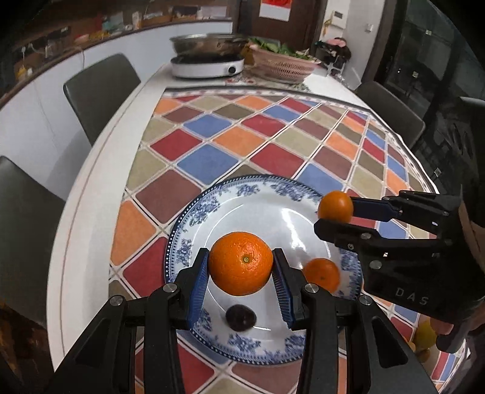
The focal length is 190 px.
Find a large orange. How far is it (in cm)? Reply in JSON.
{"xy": [240, 262], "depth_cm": 9.2}
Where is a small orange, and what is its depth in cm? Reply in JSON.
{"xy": [322, 274], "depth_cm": 15.0}
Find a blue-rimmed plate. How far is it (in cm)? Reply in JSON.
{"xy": [181, 242], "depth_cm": 18.1}
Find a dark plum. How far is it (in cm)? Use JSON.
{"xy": [240, 317], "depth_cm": 13.5}
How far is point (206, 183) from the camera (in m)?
0.240
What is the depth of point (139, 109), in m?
0.352
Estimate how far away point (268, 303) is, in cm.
16.2
